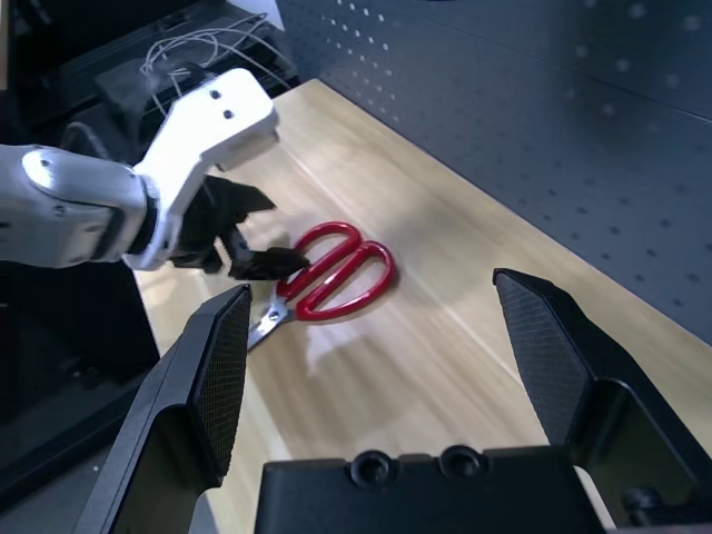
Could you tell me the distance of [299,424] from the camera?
265 millimetres

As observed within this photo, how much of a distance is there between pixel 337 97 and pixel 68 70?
0.855 metres

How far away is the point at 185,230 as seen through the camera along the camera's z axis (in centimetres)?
26.9

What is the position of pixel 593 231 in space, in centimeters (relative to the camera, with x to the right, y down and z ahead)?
(15.2, -2.2, 27.2)

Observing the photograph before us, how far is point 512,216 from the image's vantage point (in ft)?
1.083

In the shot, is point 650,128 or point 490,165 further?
point 490,165

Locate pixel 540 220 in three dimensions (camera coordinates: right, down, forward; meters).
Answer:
(0.135, -0.033, 0.311)

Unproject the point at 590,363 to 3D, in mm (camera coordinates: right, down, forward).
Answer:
(45, 18, 81)

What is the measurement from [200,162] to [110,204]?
0.170ft

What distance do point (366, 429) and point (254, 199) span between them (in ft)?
0.576

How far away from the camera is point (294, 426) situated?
0.266m

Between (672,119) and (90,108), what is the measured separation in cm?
96.2

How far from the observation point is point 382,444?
25.0 cm

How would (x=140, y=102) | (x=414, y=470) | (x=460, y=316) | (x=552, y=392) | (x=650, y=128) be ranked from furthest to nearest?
(x=140, y=102) > (x=460, y=316) > (x=650, y=128) > (x=552, y=392) > (x=414, y=470)

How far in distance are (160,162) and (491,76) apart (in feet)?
0.677

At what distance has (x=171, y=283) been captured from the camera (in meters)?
0.379

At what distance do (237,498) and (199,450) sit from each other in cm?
19.1

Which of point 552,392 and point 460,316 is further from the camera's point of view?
point 460,316

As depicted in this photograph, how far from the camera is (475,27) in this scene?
264 mm

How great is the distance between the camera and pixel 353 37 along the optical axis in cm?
39.8

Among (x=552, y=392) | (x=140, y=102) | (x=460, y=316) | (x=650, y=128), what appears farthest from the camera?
(x=140, y=102)

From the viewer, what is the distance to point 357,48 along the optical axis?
15.91 inches

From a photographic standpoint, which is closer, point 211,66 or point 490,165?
point 490,165
